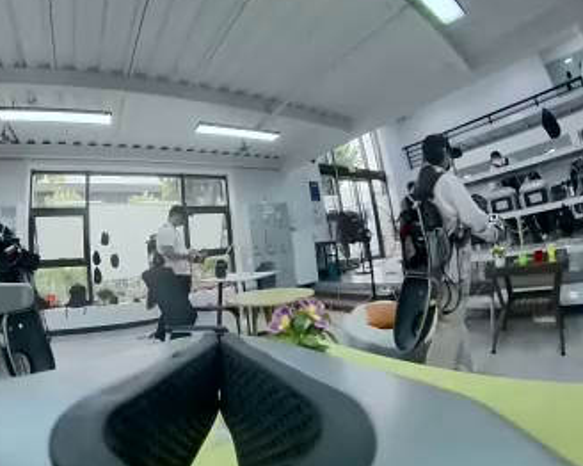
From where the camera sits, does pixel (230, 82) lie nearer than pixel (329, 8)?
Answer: no
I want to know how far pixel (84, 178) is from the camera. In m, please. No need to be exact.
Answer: ~3.3 metres
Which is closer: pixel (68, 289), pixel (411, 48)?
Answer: pixel (411, 48)
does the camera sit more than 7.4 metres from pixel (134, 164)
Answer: no
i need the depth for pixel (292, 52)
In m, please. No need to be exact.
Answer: ~2.4 metres
